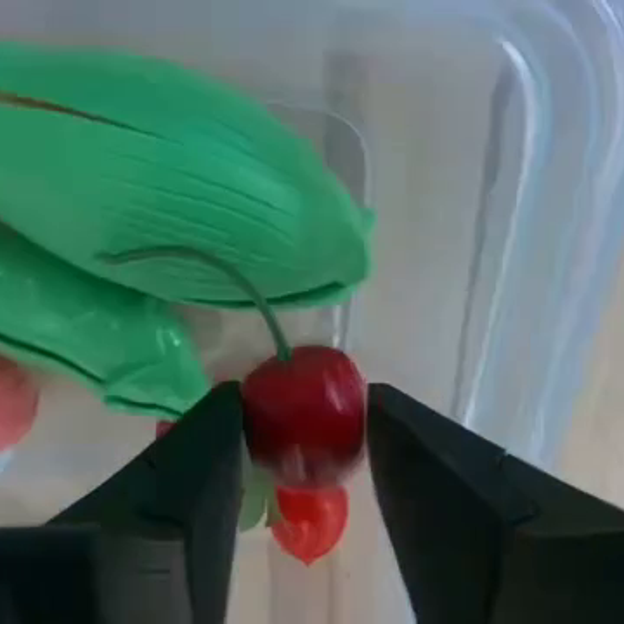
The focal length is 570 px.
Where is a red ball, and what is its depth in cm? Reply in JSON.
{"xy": [304, 392], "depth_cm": 10.4}
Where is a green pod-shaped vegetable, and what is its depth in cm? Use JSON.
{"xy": [118, 155], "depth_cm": 11.4}
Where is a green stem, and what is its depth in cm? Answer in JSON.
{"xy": [169, 250], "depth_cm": 12.3}
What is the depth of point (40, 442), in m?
0.190
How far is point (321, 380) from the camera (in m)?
0.105
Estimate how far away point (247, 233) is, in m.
0.120
